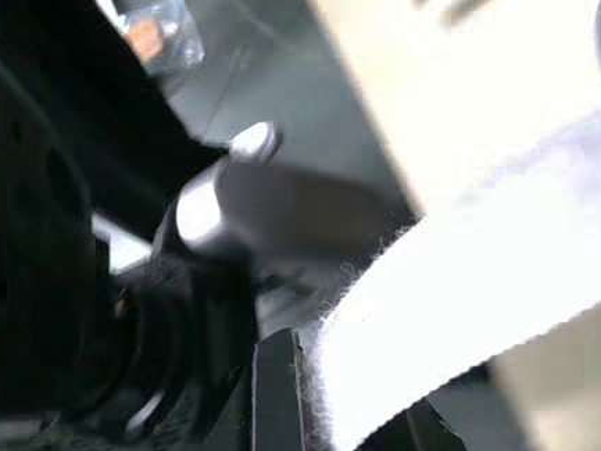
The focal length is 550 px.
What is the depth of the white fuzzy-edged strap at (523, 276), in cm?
6.1
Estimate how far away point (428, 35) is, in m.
0.207
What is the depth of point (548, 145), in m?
0.061
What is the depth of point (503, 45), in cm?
19.0
